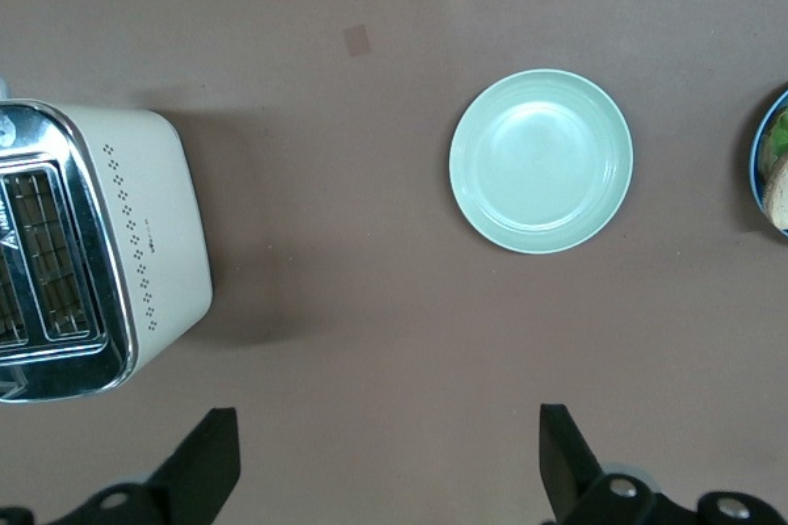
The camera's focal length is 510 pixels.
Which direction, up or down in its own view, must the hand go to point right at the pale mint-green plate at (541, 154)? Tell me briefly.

Up from the camera's view.

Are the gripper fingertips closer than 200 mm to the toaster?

no

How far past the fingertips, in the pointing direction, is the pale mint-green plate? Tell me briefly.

That'd be 413 mm.

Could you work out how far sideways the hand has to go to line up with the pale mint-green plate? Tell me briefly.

Probably 140 mm right.

